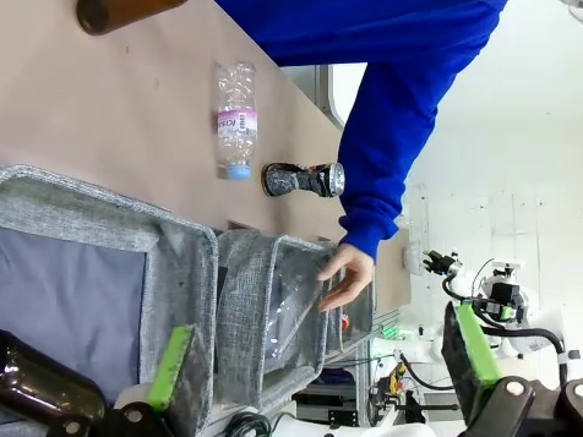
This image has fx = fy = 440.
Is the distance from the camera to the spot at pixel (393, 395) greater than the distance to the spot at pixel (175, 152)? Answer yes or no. yes
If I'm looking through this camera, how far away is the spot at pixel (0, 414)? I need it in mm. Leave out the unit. 270
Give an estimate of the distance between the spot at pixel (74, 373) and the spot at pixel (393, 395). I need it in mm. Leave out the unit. 2148
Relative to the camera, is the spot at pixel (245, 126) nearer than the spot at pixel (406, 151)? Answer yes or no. yes
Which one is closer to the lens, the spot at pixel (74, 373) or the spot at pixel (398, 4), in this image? spot at pixel (74, 373)
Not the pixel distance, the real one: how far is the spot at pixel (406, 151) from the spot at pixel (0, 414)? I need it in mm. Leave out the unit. 689
